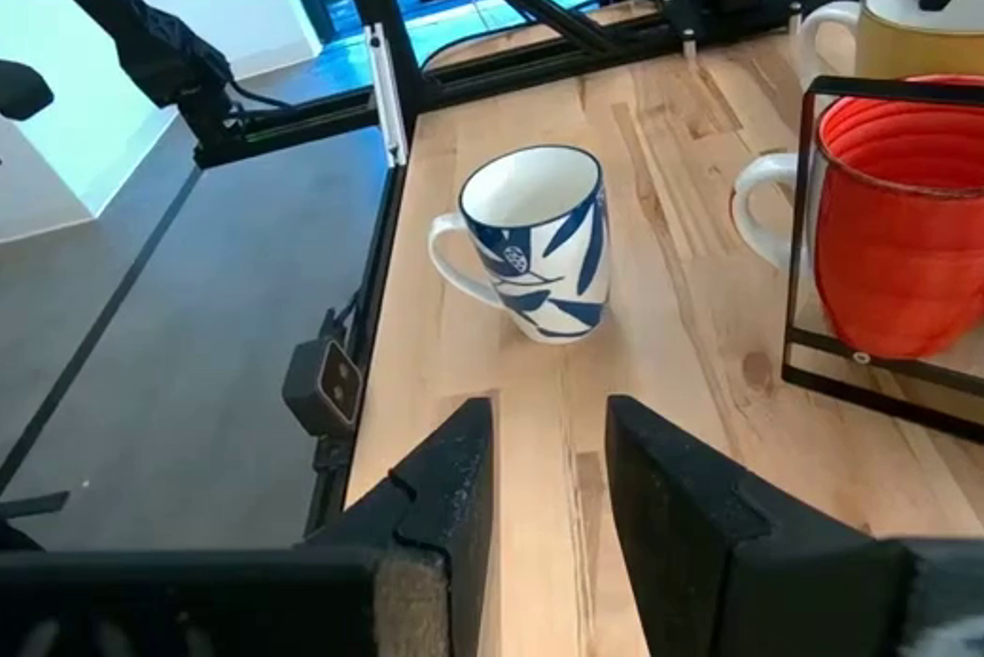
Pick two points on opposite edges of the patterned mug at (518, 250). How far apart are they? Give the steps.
Actual size ~ 10.9 cm
Endpoints: (518, 150), (518, 324)
Apparent size = 324 - 150 = 174 px
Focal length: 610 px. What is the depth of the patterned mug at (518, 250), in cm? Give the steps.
Depth = focal length * actual size / apparent size = 610 * 10.9 / 174 = 38.2 cm
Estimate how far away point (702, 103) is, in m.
0.573
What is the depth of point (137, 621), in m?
0.035
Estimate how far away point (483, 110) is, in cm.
67.9
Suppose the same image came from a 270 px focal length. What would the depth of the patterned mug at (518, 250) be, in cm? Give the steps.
Depth = focal length * actual size / apparent size = 270 * 10.9 / 174 = 16.9 cm
